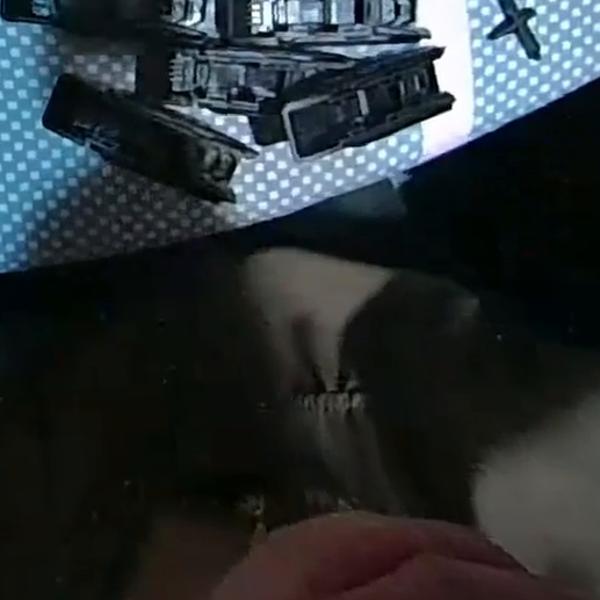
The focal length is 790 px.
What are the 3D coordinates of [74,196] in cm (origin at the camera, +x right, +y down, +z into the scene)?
(-7.4, -3.4, 25.0)

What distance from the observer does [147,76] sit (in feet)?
0.791

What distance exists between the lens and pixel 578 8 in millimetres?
272

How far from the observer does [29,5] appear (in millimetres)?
222

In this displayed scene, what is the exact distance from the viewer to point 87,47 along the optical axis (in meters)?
0.235

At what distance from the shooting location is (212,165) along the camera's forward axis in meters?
0.253

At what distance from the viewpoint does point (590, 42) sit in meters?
0.277

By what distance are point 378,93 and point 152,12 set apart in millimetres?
78

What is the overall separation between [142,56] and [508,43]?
0.125 metres

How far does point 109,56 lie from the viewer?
0.778ft

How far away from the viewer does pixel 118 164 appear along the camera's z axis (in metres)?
0.250

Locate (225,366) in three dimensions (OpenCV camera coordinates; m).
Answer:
(-0.030, 0.024, 0.315)

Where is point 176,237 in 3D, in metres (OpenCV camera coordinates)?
(-0.042, -0.022, 0.264)

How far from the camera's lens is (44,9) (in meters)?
0.225

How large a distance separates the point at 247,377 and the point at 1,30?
0.522 feet
